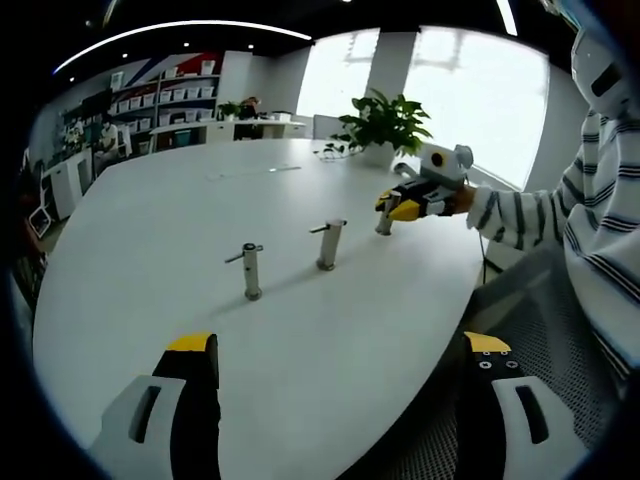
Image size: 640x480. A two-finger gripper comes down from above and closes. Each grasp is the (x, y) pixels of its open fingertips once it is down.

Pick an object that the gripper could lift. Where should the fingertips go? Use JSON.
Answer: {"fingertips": [[220, 297], [271, 256]]}

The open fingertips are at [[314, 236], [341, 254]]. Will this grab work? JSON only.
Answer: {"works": true}

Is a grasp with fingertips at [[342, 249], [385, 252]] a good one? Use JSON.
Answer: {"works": false, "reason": "finger_hits_object"}

